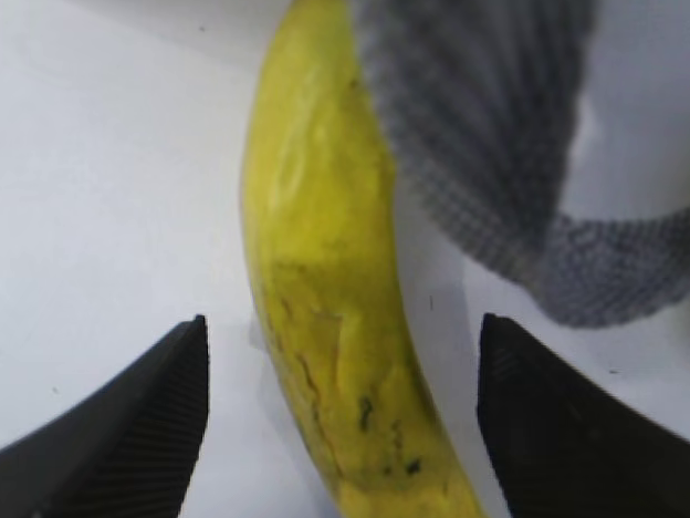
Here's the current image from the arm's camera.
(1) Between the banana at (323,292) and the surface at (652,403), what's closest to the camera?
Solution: The nearer one is the banana at (323,292).
